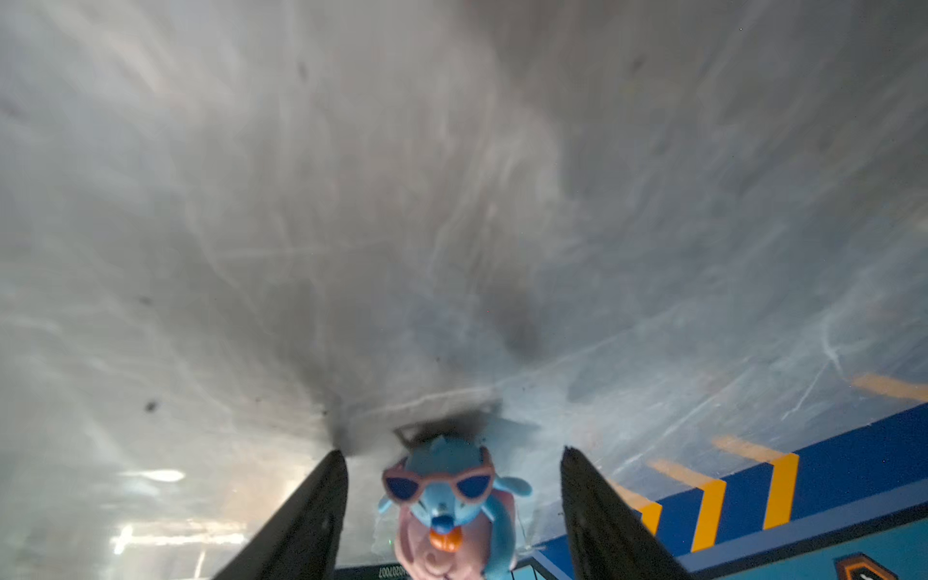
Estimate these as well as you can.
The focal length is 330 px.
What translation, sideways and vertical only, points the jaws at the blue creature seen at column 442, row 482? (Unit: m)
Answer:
0.002 metres to the left, 0.000 metres down
